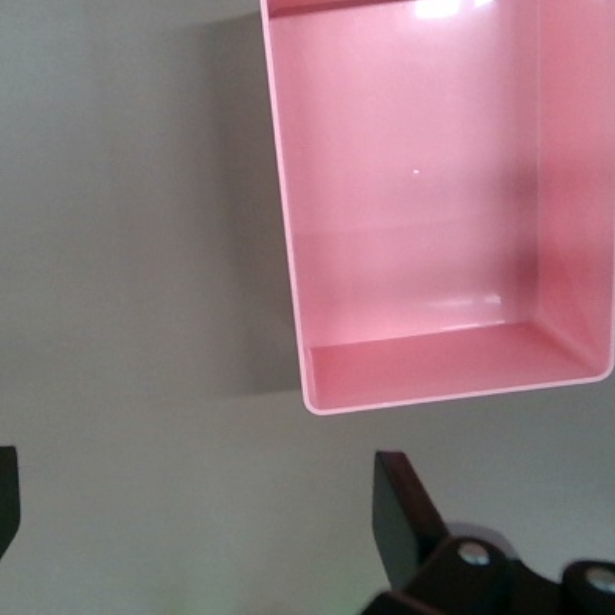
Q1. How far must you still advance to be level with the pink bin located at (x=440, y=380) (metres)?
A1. 0.319 m

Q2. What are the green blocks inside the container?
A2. There are no green blocks in the container; it is empty.

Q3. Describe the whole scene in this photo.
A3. An empty pink plastic bin with rounded corners sits on a plain grey surface, partly cut off by the edge of the photo. Black gripper parts show at the lower right, with round metal fasteners on them, and another dark piece is at the left edge.

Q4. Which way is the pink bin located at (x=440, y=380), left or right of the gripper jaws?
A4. right

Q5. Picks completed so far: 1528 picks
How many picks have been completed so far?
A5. 1528 picks

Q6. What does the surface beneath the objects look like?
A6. It is a plain, smooth grey surface.

